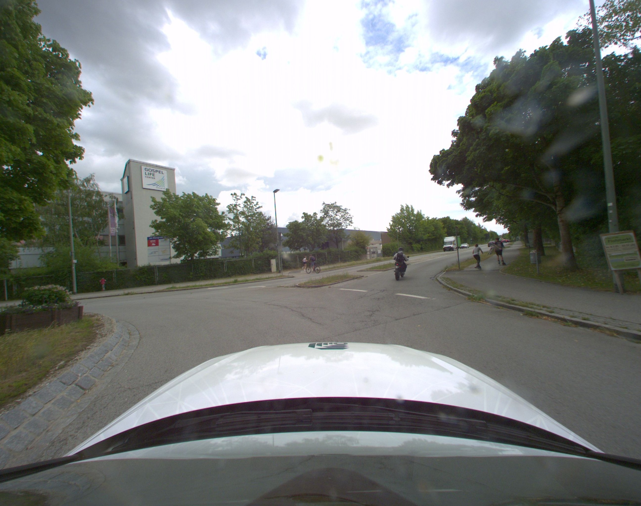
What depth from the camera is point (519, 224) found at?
18.1m

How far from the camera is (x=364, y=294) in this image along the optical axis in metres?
9.13

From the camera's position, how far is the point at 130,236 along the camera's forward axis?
1397 inches

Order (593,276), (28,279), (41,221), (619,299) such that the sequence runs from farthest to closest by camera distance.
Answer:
(28,279), (593,276), (41,221), (619,299)

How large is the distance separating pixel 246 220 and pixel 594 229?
2848 centimetres

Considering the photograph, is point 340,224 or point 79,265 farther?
point 340,224

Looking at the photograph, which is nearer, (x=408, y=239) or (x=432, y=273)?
(x=432, y=273)

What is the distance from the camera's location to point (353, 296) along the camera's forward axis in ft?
29.1

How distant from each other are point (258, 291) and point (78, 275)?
17.8 metres

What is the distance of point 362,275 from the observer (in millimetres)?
16110

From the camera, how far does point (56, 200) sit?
670cm

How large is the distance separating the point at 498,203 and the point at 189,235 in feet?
77.5

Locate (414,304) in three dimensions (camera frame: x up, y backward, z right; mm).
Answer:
(-1494, -6934, 2581)

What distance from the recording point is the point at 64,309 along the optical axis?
573 centimetres

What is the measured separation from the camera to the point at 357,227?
139 ft

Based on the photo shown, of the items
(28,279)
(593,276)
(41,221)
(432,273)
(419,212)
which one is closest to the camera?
(41,221)

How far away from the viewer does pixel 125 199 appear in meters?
36.1

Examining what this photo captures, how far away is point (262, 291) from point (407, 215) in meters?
46.5

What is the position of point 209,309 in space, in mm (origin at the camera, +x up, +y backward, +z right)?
(-1967, -8176, -3953)

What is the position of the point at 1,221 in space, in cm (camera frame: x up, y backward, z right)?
(56, -461, -621)

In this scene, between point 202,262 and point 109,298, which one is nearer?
point 109,298

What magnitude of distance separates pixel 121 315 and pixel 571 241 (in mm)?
18957

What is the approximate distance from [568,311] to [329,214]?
32419 millimetres
